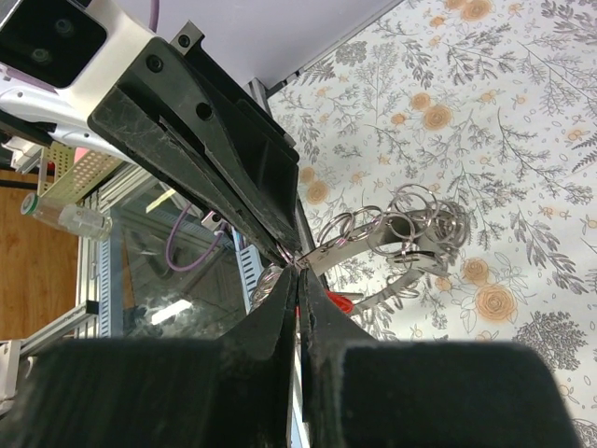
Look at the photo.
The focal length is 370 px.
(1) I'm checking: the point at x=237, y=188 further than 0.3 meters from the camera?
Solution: no
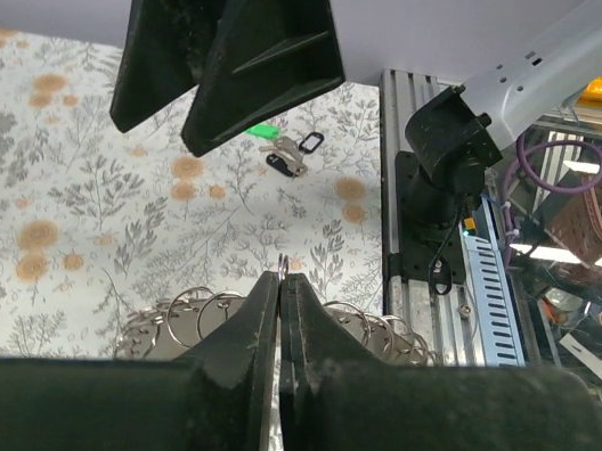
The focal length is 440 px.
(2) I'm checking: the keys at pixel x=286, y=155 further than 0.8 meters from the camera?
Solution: no
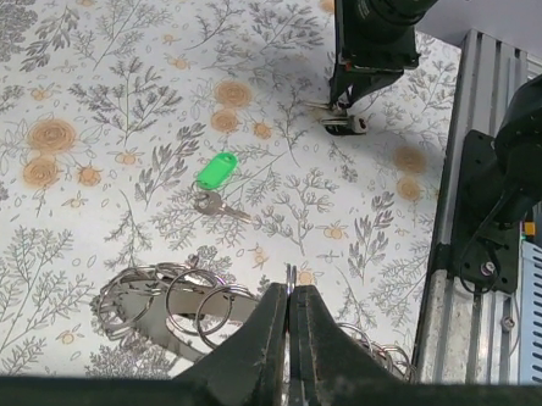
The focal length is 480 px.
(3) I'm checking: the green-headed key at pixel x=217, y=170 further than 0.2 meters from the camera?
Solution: yes
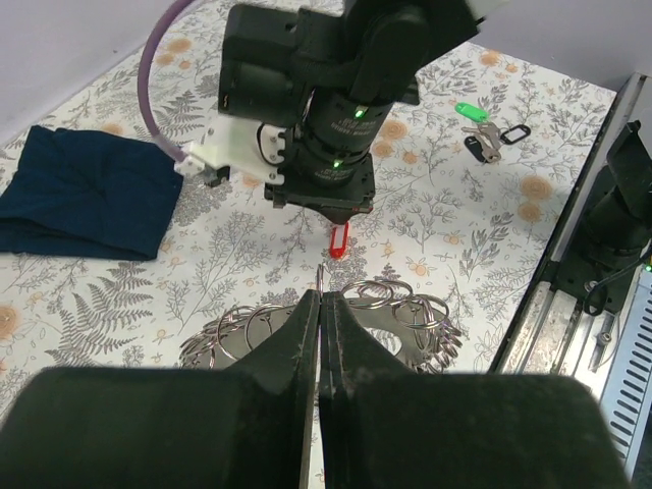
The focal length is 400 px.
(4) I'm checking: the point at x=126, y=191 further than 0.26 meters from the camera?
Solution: yes
